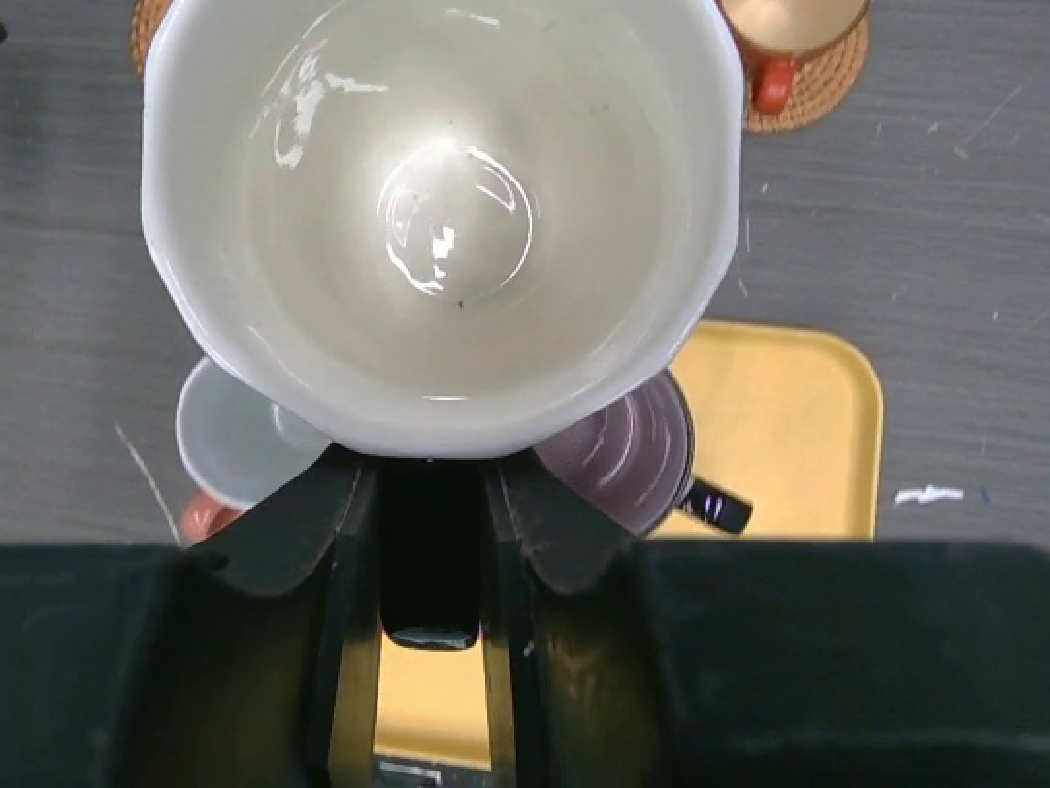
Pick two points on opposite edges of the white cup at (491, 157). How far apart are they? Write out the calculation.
Physical span ≈ 8.0 cm
Endpoints: (144, 157), (738, 157)
Span in the image = 738 - 144 = 594 px
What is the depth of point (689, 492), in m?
0.29
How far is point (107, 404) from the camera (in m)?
0.40
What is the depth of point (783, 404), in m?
0.37
